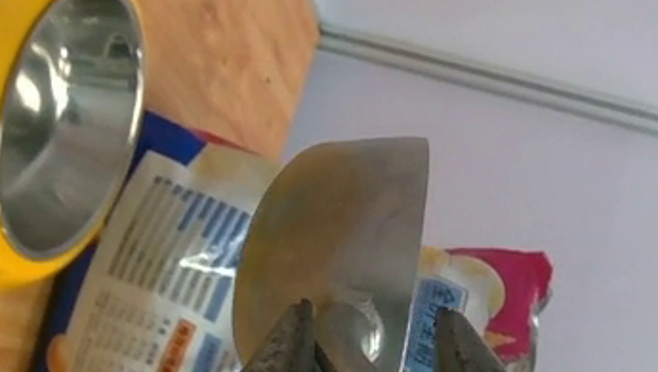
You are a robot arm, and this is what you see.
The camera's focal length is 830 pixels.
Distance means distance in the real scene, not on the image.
**dist the spot at pixel [616, 52] to the spot at pixel [628, 176]?**
192 mm

**Distance of the spot at pixel [71, 214] from camera < 300 mm? (Y/N)**
N

**Depth-wise, the spot at pixel [594, 165] or the spot at pixel [317, 212]: which comes first?**
the spot at pixel [317, 212]

